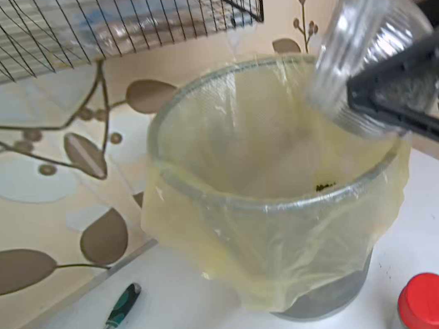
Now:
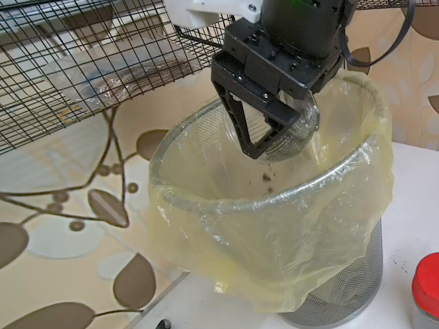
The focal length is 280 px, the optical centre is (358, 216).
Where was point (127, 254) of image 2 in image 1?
[100, 208]
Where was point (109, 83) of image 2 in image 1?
[112, 30]
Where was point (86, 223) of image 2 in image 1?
[57, 169]
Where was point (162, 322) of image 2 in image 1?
[131, 286]
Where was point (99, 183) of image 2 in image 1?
[78, 128]
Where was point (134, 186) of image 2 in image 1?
[118, 137]
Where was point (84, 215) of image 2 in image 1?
[57, 160]
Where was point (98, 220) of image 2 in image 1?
[72, 167]
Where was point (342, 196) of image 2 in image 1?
[354, 211]
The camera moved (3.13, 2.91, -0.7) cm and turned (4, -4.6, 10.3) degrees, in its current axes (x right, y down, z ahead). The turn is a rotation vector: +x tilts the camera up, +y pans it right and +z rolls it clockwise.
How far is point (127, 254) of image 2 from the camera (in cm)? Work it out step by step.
Match in image 1: (100, 208)
Lens distortion: small
Without the rotation = (100, 208) rotated by (-4, 4.6, -10.3) degrees = (142, 269)
Disparity in x = 142 - 127 = 15 px
Pixels from centre = 142 - 358 = -216 px
Depth = (focal length * move right - pixels from centre * move ahead) / disparity = (280 * 3.13 - (-216) * (-0.7)) / 15 = (876.4 - 151.2) / 15 = 725.2 / 15 = 48.3 cm
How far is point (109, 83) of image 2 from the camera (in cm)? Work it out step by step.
Match in image 1: (112, 30)
Lens distortion: small, but non-square pixels can throw off triangulation
Depth by eye: about 28.7 cm
